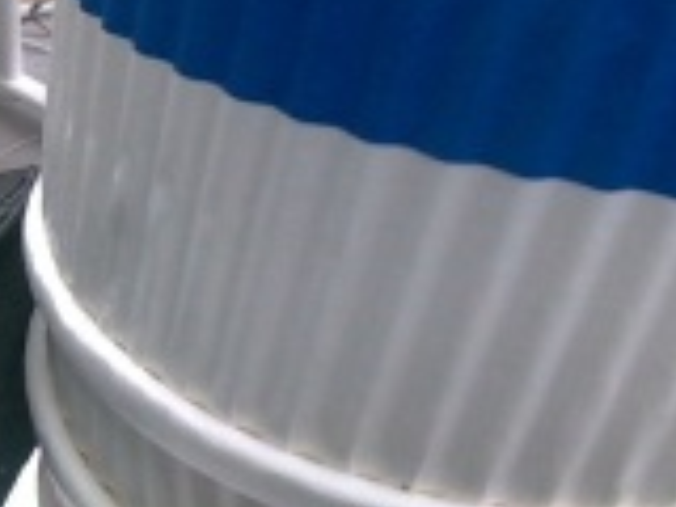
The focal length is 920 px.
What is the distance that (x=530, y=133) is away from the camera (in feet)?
0.134

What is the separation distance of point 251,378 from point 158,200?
0.035 feet

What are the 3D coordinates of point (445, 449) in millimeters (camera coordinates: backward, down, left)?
(-48, 10, -6)

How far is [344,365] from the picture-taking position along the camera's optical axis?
1.86 inches

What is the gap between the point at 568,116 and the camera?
0.040 metres

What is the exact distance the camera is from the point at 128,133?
5.0 cm

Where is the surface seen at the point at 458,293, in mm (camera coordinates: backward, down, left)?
(-44, 2, -6)

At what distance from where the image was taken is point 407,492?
0.049 meters

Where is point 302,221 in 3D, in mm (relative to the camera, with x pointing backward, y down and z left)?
(-45, -2, 2)

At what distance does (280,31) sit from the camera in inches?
1.67

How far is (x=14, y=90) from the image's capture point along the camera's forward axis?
1.947 m

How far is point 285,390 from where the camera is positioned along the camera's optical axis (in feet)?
0.161

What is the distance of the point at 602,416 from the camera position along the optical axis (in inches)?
1.82

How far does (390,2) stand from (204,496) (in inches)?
1.20
